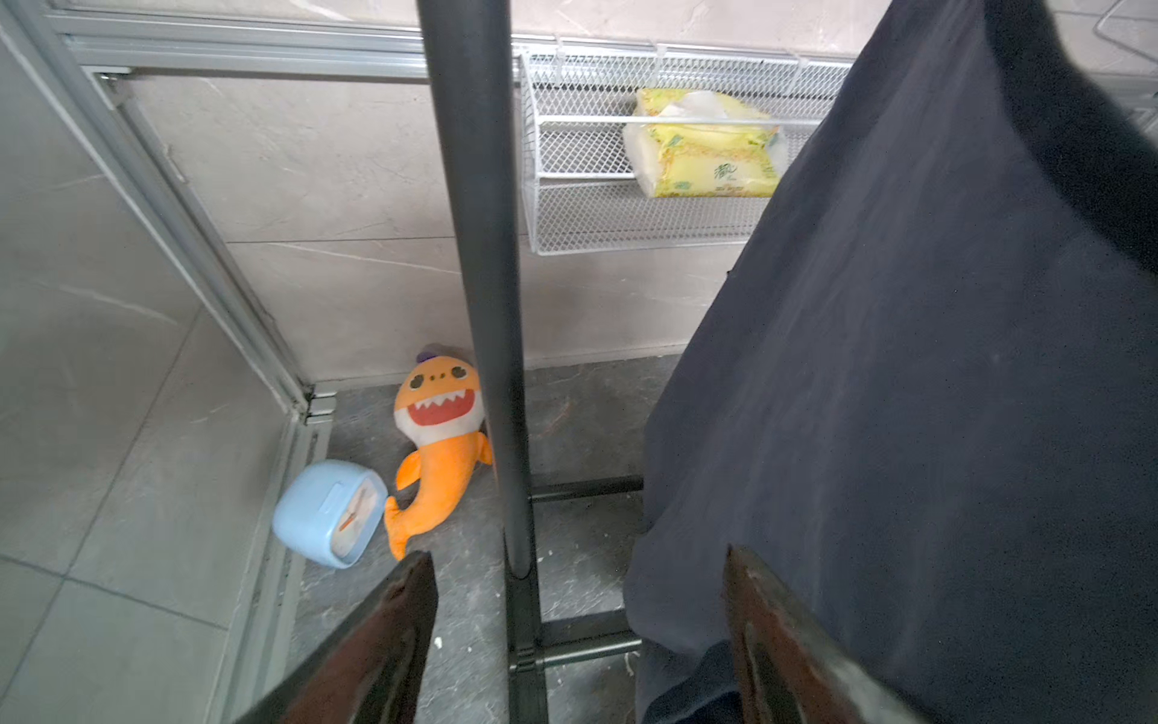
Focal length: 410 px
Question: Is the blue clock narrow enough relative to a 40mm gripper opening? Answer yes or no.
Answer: No.

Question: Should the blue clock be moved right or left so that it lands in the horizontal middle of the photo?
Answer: Right.

